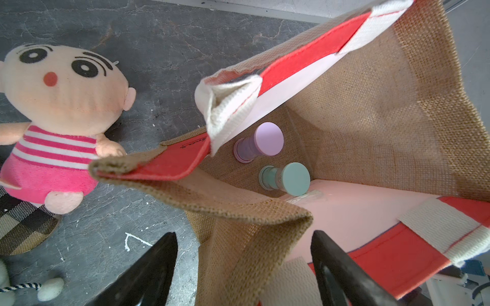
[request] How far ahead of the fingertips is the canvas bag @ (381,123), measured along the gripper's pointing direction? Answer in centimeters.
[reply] 12.3 cm.
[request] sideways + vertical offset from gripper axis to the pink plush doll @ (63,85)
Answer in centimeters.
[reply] Left 19.2 cm; up 6.1 cm.
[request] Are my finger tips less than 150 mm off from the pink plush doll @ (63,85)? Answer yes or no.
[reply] No.
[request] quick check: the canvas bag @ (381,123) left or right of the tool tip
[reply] Right.
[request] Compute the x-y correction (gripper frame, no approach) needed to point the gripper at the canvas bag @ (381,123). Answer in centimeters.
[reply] Right 15.7 cm; up 2.2 cm.
